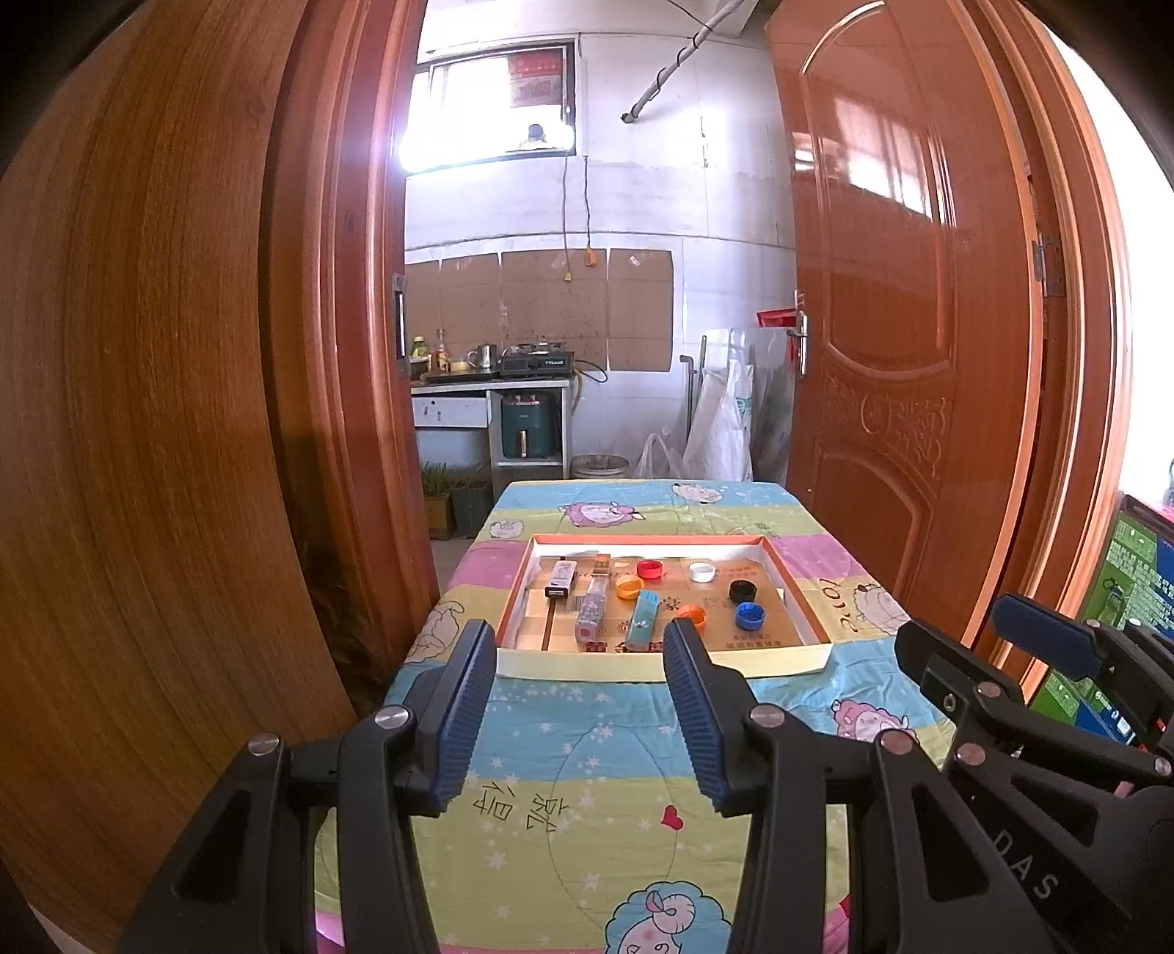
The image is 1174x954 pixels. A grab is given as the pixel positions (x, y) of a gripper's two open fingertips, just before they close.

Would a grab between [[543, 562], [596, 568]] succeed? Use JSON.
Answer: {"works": false, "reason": "misses"}

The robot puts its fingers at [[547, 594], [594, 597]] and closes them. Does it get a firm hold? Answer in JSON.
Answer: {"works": false, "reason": "blocked"}

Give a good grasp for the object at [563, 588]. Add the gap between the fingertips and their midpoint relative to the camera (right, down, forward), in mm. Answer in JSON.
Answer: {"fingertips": [[541, 583], [585, 585]], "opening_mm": 51, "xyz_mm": [-23, 81, 509]}

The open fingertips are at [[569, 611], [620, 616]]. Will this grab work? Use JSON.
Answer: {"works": true}

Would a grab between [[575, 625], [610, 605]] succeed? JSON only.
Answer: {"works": false, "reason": "finger_hits_object"}

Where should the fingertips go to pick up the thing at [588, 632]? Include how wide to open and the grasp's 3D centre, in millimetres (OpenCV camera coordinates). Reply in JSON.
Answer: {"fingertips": [[574, 613], [613, 617]], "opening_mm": 40, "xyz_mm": [11, 104, 449]}

